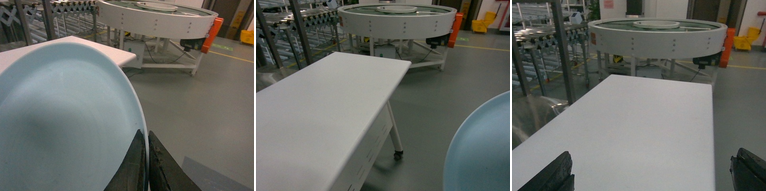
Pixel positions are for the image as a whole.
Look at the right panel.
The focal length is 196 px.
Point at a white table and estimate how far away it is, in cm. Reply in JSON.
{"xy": [642, 140], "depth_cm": 53.4}
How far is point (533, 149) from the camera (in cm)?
49.0
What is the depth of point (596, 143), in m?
0.518
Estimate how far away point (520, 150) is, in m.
0.487
